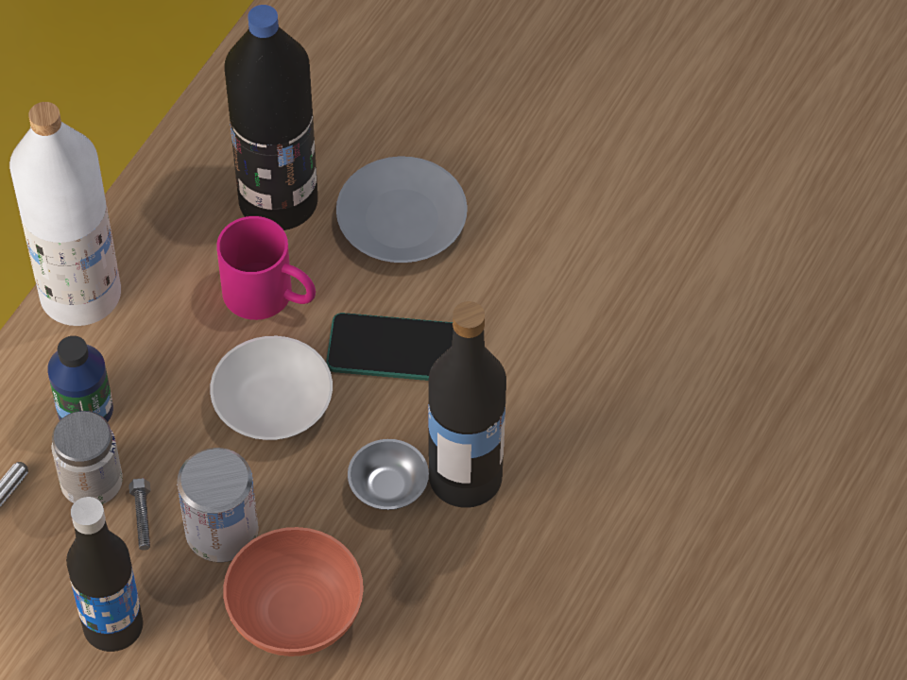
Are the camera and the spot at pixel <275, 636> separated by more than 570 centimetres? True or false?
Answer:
false
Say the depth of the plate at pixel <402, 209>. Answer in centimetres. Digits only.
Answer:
288
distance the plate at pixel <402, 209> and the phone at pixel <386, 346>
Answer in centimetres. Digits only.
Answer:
18
